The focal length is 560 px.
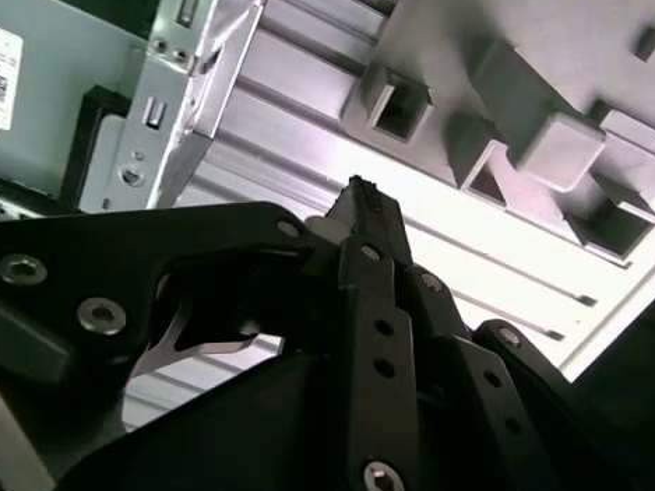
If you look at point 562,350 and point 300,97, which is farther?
point 562,350

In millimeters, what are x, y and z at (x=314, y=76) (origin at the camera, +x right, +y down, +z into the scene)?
(-8, -107, 351)

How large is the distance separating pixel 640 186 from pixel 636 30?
0.345 feet

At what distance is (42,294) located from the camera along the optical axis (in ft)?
0.246

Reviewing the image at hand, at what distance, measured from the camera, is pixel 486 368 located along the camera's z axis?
0.098 m

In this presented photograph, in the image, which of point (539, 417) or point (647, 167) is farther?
point (647, 167)

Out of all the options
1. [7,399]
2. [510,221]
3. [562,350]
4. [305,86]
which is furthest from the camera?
[562,350]

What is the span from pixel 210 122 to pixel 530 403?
29.8 centimetres

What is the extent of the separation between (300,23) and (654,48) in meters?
0.206

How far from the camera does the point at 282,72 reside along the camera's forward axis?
0.351 meters

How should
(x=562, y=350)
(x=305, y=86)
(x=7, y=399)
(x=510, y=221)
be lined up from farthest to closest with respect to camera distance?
(x=562, y=350), (x=510, y=221), (x=305, y=86), (x=7, y=399)

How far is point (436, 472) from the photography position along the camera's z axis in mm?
80

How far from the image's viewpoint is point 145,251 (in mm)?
92

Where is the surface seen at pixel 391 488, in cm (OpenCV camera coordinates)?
(0.8, 2.9, 6.6)

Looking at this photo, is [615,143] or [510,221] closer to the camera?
[615,143]

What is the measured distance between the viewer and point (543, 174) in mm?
223

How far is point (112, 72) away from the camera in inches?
7.74

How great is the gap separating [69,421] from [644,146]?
37.1cm

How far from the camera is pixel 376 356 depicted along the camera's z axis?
0.088 metres

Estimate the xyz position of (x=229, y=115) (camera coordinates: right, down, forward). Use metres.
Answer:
(-0.065, -0.086, 0.366)

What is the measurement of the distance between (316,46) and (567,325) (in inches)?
11.54

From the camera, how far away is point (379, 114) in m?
0.318

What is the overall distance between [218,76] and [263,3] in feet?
0.167
